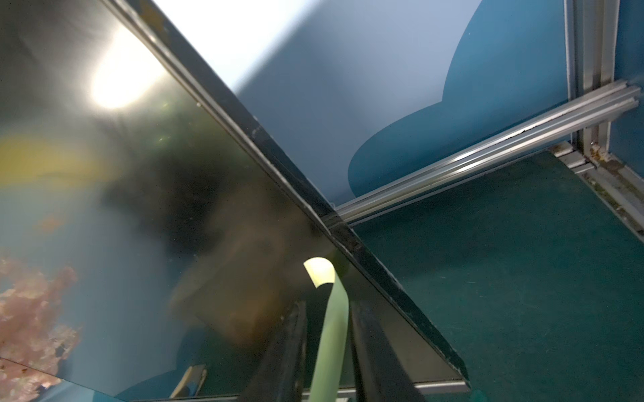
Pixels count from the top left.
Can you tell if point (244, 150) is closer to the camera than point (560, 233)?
yes
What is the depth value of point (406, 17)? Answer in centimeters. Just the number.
31.6
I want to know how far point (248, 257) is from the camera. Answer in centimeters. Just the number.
11.5
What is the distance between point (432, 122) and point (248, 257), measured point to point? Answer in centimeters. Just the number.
40.8
